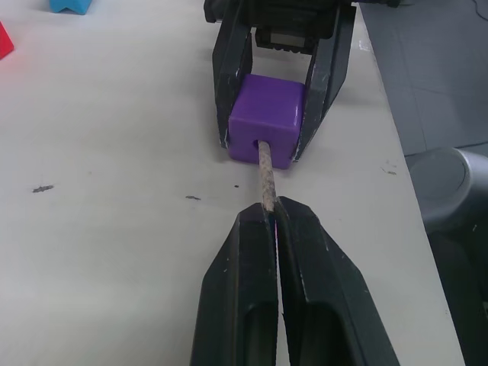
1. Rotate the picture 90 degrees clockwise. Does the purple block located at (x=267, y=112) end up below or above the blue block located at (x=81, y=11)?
below
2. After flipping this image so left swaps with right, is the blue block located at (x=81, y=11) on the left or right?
right
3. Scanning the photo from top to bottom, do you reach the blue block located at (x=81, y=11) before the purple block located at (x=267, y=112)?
yes
